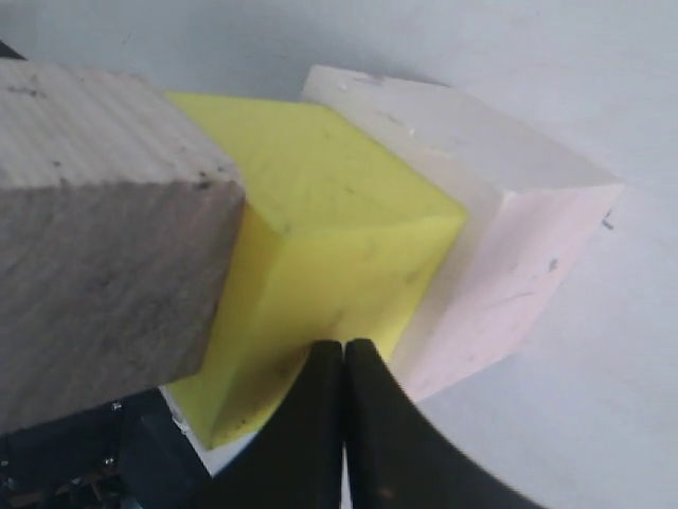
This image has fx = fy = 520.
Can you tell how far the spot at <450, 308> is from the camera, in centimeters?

14.1

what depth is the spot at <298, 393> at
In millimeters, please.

91

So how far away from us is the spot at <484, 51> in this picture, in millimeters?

208

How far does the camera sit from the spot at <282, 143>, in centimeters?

12.2

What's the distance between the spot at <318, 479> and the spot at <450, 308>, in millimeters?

82

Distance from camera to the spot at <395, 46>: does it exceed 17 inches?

No.

